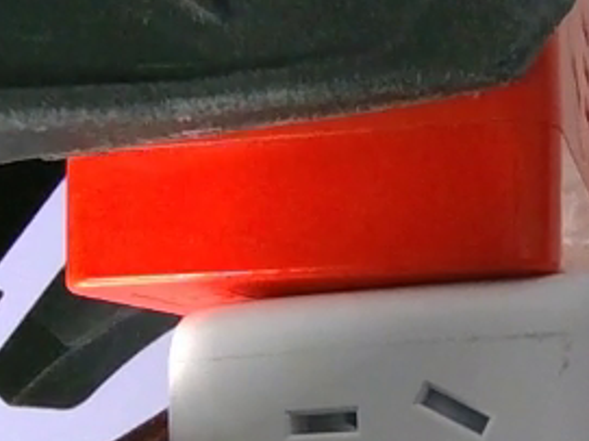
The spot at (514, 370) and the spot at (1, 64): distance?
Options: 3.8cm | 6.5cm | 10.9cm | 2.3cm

6.5cm

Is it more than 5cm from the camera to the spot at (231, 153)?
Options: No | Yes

Yes

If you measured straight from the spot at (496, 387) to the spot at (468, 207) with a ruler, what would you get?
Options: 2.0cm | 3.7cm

2.0cm

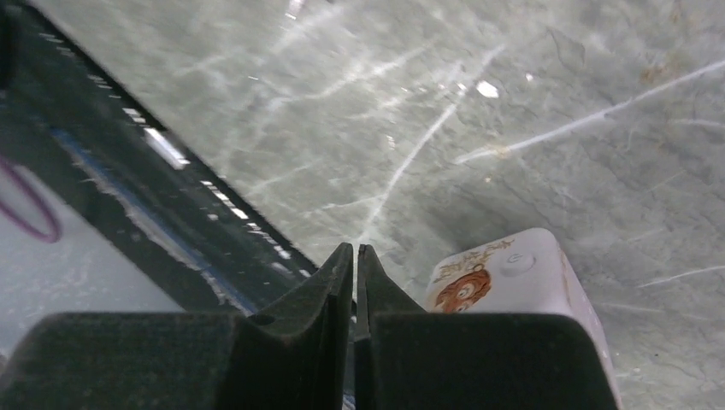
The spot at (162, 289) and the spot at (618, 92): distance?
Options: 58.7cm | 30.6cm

30.6cm

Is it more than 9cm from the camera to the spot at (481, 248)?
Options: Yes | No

Yes

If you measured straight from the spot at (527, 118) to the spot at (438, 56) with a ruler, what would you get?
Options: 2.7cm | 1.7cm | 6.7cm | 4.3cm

4.3cm

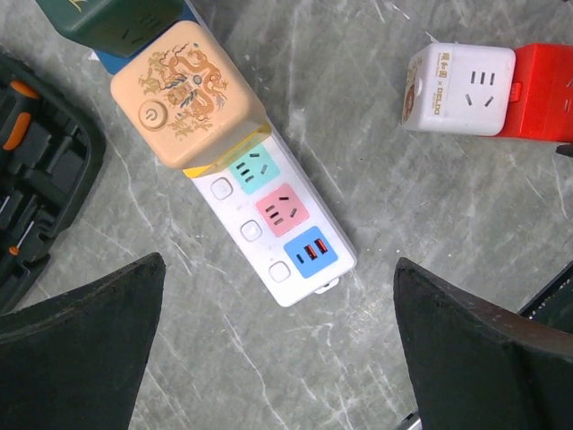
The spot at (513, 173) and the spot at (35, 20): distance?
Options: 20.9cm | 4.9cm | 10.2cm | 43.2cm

43.2cm

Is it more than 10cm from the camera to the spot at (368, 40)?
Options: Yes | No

Yes

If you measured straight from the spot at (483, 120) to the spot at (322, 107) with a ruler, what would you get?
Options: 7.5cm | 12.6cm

12.6cm

